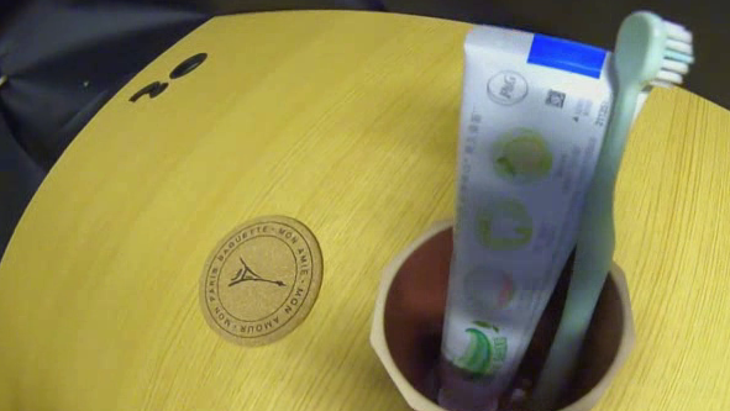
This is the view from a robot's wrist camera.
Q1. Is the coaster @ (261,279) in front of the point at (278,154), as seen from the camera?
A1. Yep

